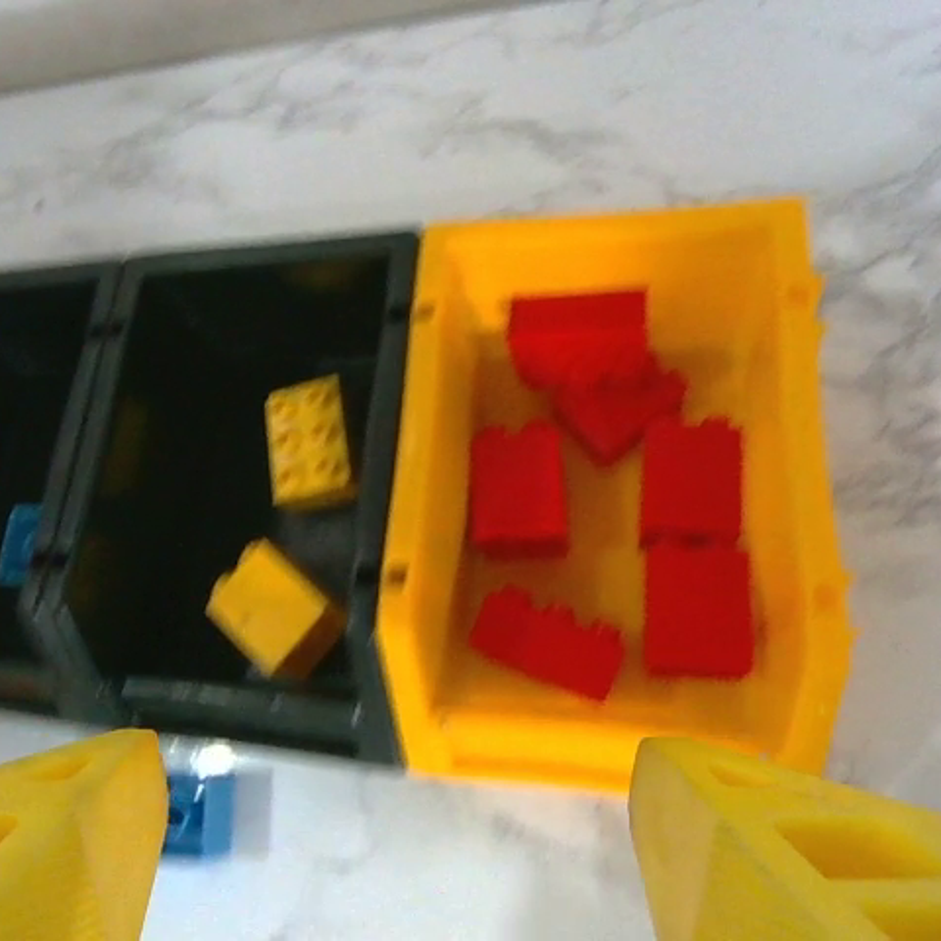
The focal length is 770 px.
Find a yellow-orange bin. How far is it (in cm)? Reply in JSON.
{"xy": [728, 275], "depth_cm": 25.1}
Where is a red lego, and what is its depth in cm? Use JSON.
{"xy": [696, 636], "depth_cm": 24.0}
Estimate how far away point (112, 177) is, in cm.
43.8
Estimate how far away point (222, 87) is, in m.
0.436
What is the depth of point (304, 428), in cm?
31.8
